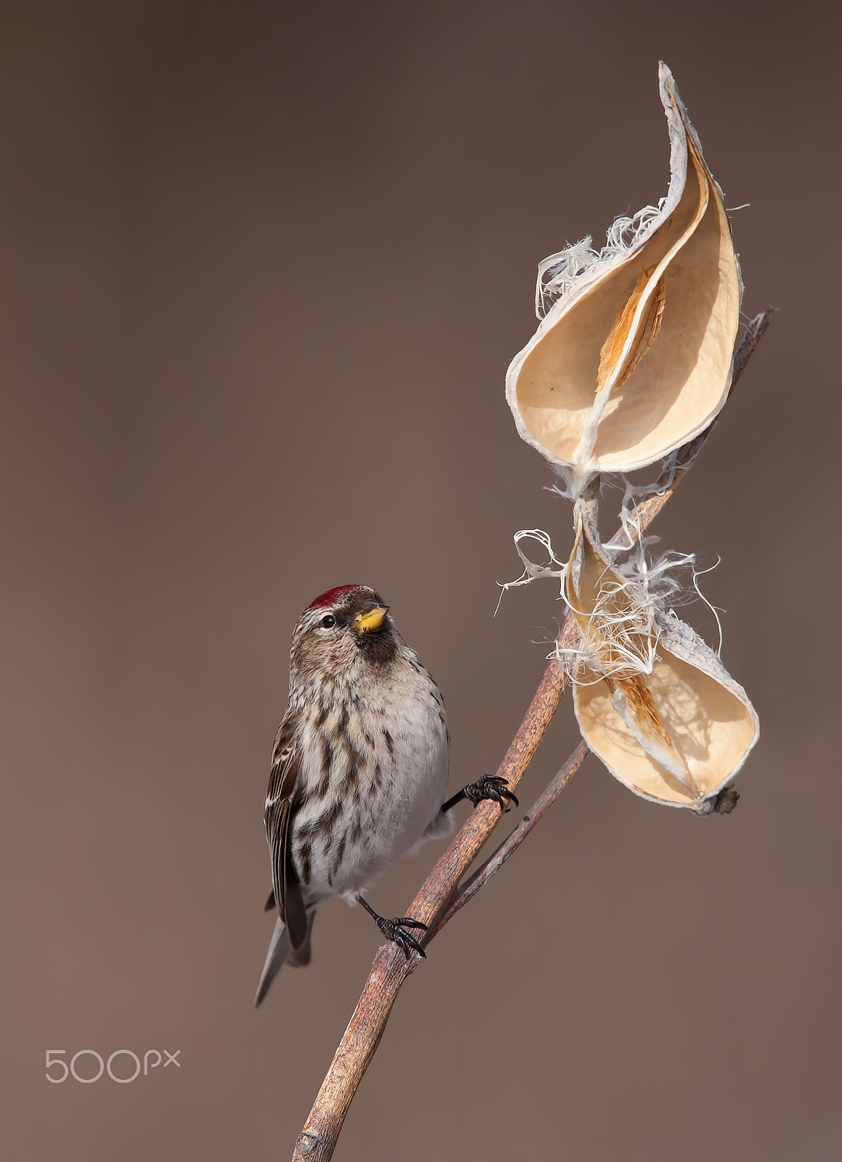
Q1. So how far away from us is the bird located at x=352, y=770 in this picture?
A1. Around 14.7 in

